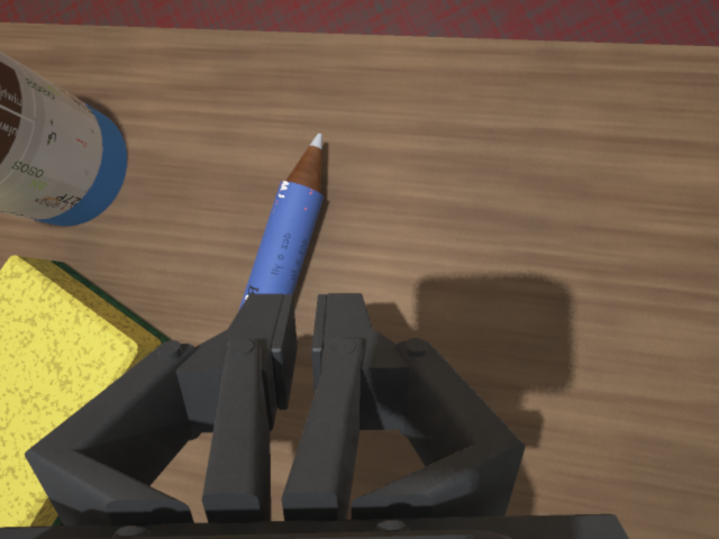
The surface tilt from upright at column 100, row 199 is 0 degrees.
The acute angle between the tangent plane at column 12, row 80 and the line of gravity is 0 degrees.
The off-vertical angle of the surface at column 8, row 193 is 0 degrees.
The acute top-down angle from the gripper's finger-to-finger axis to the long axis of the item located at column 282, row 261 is 72 degrees.
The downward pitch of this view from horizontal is 80 degrees.
